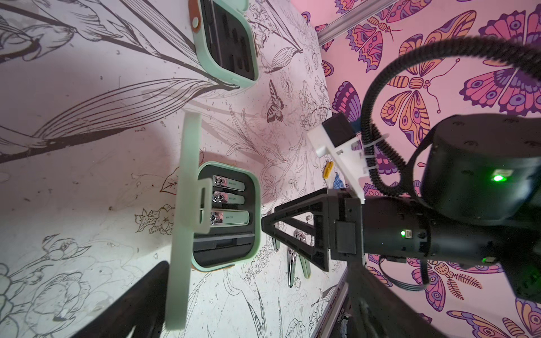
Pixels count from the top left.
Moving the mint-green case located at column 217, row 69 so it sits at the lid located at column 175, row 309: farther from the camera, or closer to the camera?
closer

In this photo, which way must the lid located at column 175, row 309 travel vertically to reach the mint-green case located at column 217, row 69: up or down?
up

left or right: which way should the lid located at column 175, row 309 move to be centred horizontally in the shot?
right

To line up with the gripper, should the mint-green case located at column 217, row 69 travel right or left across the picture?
right

